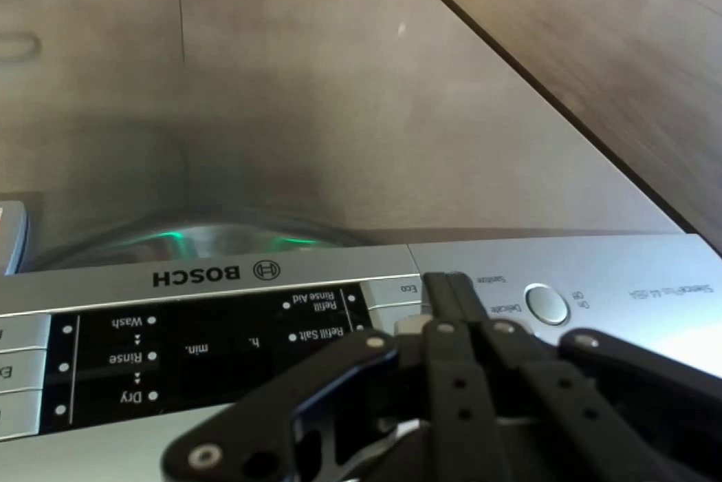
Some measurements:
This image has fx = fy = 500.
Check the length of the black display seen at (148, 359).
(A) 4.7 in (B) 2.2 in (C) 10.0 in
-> A
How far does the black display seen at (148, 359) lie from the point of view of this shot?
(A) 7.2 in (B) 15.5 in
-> A
